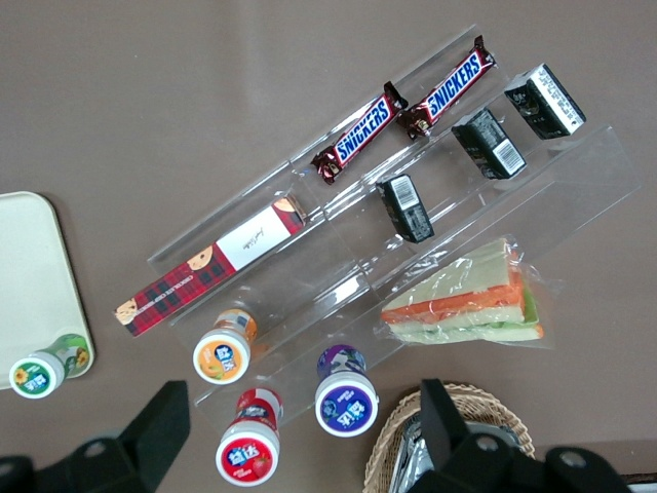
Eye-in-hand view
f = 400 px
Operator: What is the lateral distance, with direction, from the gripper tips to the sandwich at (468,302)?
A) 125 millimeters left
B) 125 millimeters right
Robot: B
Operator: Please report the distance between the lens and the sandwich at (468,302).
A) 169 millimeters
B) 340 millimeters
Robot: B
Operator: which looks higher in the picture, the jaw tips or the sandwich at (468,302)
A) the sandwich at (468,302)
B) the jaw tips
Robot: A
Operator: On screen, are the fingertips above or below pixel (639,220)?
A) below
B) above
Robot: A
